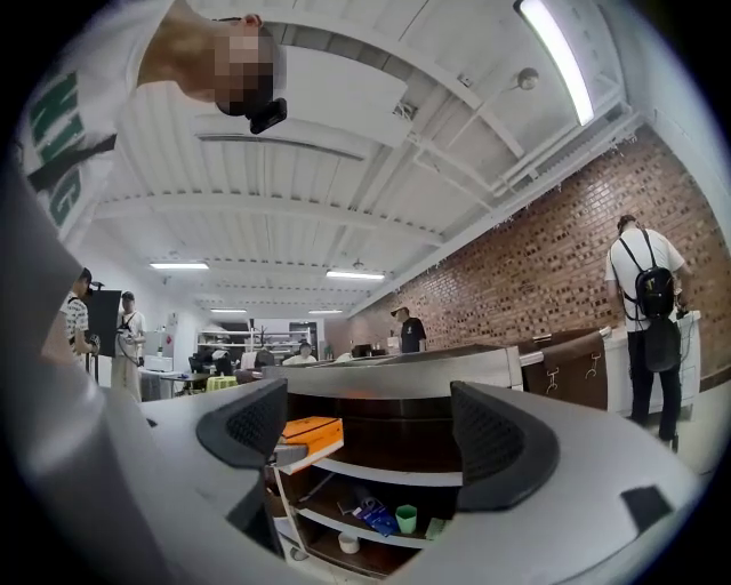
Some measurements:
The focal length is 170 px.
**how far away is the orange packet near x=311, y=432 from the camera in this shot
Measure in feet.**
0.9 ft.

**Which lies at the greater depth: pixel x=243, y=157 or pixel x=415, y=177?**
Pixel x=415, y=177.

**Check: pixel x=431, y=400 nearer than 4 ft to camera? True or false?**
True.

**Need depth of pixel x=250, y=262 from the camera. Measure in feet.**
10.1 ft.

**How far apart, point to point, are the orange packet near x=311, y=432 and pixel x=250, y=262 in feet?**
12.2 ft.

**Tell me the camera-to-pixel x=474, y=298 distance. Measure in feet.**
7.9 ft.

